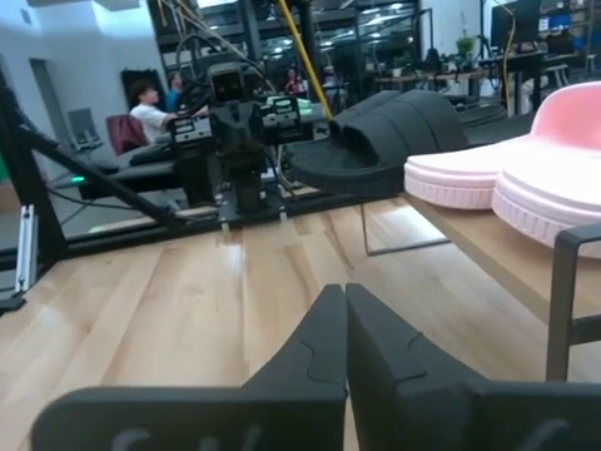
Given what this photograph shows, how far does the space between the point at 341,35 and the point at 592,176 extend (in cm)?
440.9

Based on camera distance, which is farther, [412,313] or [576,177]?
[412,313]

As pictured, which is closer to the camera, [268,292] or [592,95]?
[592,95]

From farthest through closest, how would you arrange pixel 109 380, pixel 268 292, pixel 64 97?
pixel 64 97 → pixel 268 292 → pixel 109 380

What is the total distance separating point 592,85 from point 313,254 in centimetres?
38.6

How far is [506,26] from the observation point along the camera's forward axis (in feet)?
12.071

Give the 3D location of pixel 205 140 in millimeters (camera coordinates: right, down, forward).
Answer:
(-139, -124, 602)

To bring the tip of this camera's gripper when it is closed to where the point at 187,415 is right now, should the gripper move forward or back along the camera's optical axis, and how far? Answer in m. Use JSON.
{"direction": "back", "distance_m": 0.074}

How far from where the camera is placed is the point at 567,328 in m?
0.149

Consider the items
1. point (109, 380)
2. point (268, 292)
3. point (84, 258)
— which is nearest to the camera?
point (109, 380)

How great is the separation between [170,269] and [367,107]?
39.6cm

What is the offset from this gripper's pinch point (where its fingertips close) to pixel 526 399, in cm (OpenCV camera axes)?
(0.7, -0.4, -7.4)

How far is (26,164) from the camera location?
674 mm

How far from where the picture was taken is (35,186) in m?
0.687

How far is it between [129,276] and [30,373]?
0.217 metres

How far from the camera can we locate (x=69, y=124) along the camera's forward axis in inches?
179.64

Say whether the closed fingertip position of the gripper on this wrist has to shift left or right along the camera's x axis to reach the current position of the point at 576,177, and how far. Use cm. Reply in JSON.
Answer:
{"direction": "right", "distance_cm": 12.2}

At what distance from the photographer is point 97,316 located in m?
0.520

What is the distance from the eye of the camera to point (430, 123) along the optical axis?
0.312 meters

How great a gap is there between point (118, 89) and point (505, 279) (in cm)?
507.0

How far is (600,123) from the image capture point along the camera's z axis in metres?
0.299

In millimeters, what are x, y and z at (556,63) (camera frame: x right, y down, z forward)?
(2403, -1522, 3751)

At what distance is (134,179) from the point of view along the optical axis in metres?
1.123

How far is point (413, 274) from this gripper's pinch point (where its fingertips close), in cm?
40.4

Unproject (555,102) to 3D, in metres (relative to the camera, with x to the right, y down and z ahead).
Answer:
(0.201, -0.097, 0.315)

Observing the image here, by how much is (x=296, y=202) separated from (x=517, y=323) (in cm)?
46.5

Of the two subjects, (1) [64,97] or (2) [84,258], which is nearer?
(2) [84,258]
